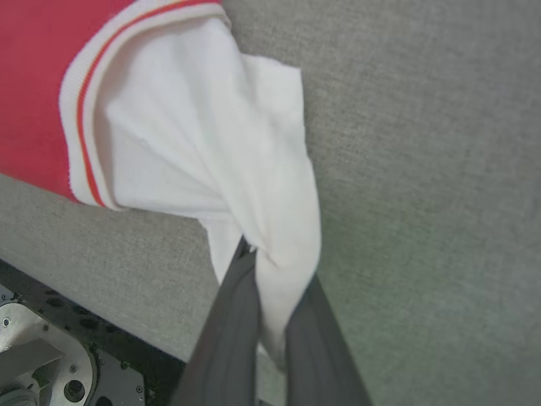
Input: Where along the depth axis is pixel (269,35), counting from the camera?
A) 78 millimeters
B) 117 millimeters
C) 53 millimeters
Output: B)
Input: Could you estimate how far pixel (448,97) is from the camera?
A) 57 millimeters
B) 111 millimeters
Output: B)
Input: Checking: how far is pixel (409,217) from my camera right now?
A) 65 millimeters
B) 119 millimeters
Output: B)
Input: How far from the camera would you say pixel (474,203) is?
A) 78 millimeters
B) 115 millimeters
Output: B)
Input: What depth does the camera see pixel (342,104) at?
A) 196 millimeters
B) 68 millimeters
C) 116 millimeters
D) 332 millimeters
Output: C)
